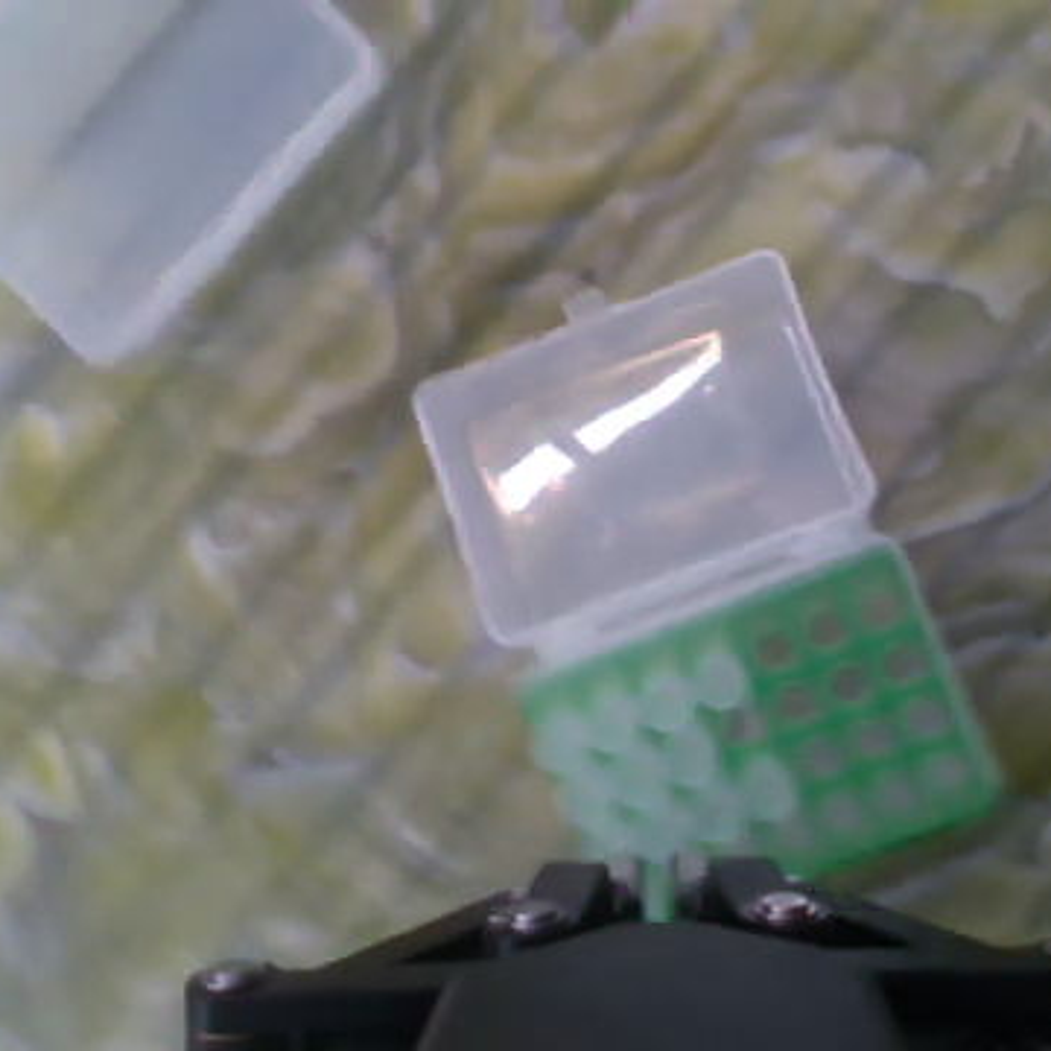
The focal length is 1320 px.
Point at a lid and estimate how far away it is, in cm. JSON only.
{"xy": [646, 451], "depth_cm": 51.6}
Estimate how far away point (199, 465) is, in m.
0.53
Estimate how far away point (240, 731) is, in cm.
54.1
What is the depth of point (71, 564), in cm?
53.3
